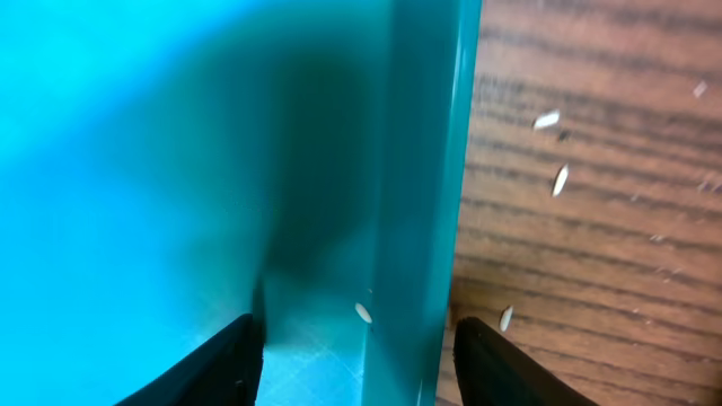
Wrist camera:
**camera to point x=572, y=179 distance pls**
9.2 centimetres.

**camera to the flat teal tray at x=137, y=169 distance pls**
9.5 centimetres.

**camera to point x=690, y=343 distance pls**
10.4 centimetres.

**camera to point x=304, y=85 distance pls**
8.6 centimetres.

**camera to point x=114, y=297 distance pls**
10.5 centimetres.

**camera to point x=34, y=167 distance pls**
9.7 centimetres.

